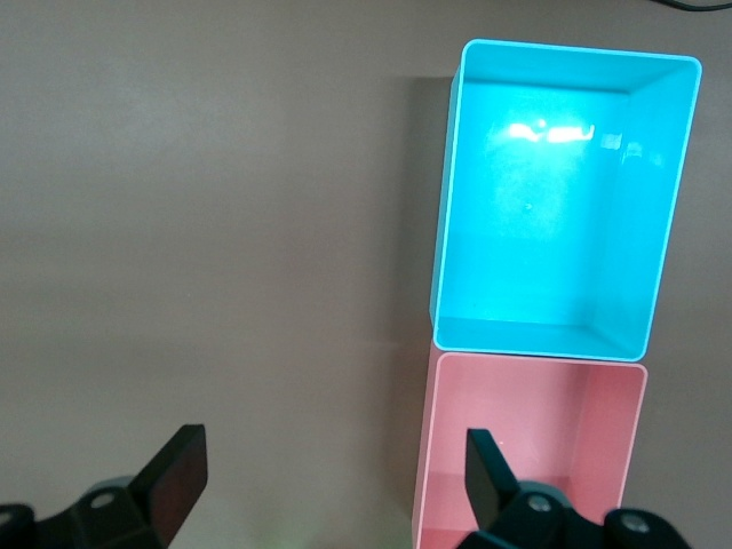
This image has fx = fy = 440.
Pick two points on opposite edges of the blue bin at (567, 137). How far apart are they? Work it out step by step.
Physical size: about 32.1 cm
Opposite edges: (549, 354), (579, 48)
Apparent size = sqrt((579 - 549)^2 + (354 - 48)^2) = 307 px
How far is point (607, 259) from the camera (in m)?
0.559
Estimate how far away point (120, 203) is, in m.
0.552
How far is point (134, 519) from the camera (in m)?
0.101
